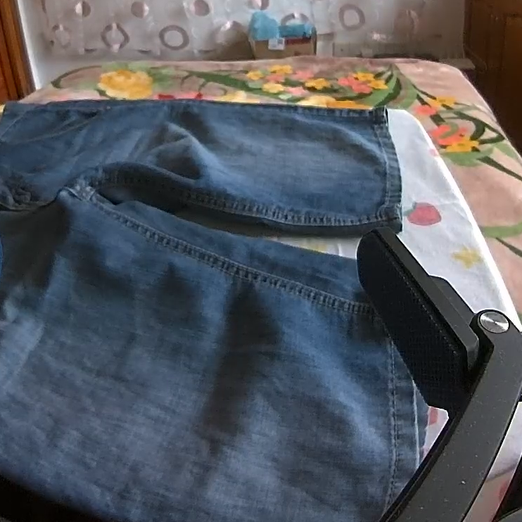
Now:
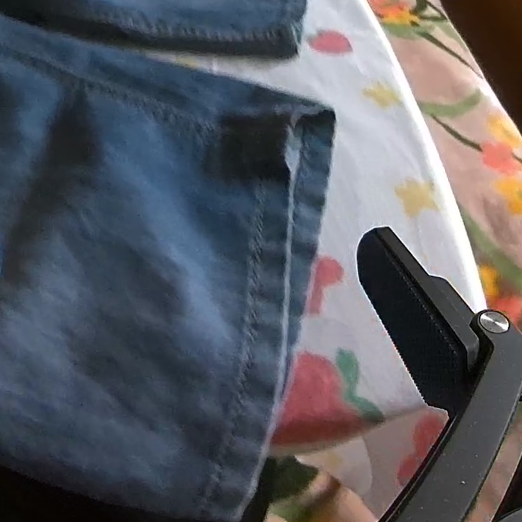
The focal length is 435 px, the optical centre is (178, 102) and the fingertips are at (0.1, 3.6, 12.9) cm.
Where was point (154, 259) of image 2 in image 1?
[329, 403]
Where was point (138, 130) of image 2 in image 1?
[299, 310]
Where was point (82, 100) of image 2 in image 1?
[250, 288]
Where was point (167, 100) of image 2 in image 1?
[315, 284]
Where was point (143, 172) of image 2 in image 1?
[309, 342]
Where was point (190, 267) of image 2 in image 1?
[352, 405]
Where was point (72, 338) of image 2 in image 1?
[277, 462]
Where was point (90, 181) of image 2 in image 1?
[275, 355]
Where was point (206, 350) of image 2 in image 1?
[370, 456]
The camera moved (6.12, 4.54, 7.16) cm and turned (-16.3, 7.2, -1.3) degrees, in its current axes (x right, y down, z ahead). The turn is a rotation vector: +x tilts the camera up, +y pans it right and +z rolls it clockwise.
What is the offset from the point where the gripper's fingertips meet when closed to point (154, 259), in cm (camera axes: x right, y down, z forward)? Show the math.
Match in image 1: (329, 403)
Lens distortion: too large to triangulate
Depth ≈ 15.8 cm
Right of the camera ≈ -0.9 cm
Down from the camera ≈ 6.0 cm
Offset = (right, down, depth) − fingertips = (-0.9, 6.0, 15.8) − (0.1, 3.6, 12.9) = (-1.0, 2.4, 2.9) cm
Between the fingers? no
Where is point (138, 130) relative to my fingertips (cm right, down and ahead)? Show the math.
Match in image 1: (299, 310)
Lens distortion: too large to triangulate
Depth ≈ 21.1 cm
Right of the camera = (x − centre x) × depth / focal length = (138 − 178) × 21.1 / 435 = -1.9 cm
Down from the camera = (y − centre y) × depth / focal length = (130 − 102) × 21.1 / 435 = 1.4 cm
Offset = (right, down, depth) − fingertips = (-1.9, 1.4, 21.1) − (0.1, 3.6, 12.9) = (-2.0, -2.2, 8.2) cm
Between the fingers? no
